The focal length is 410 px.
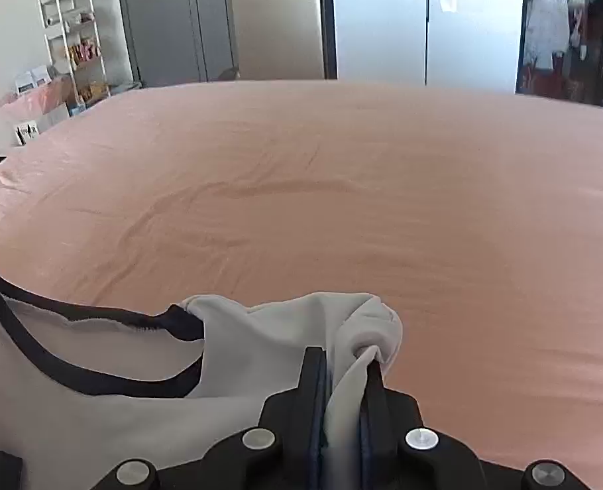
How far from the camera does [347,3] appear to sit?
149.3 cm

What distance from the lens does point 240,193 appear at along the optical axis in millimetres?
549

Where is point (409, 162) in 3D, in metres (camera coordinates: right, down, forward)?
(0.157, -0.122, 0.577)

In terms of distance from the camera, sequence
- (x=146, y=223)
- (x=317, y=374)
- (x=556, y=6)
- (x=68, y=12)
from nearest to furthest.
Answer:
(x=317, y=374)
(x=146, y=223)
(x=556, y=6)
(x=68, y=12)

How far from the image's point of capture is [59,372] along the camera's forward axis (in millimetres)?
172

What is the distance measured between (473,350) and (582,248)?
213 mm

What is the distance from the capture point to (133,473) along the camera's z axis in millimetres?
63

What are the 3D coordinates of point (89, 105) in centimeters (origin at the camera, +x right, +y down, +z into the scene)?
(-130.4, -83.4, 213.4)

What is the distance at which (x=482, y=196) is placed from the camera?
48.9 centimetres

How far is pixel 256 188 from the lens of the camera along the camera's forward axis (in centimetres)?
55.6

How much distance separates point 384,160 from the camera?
23.35 inches

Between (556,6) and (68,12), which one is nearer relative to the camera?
(556,6)

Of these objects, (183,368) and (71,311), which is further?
(71,311)

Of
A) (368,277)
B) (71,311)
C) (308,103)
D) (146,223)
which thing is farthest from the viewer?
(308,103)

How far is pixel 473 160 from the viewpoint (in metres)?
0.57

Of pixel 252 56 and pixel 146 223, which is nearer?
pixel 146 223

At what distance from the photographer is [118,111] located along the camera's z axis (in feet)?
3.24

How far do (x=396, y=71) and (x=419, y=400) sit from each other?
5.309ft

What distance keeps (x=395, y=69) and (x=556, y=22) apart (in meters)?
0.74

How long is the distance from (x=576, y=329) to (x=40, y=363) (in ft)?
1.33

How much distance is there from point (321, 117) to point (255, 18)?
4.280 ft

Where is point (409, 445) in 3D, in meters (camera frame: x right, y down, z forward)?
(0.020, 0.039, 0.070)

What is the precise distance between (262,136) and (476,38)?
47.89 inches
